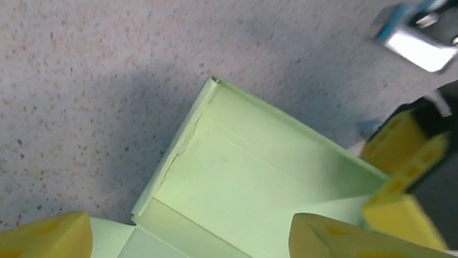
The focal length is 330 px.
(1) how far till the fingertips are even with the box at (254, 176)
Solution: Approx. 10.8cm
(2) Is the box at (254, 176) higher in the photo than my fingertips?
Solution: Yes
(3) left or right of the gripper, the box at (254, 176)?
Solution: Right
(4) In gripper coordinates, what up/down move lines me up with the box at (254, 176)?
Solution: Down by 6.7cm
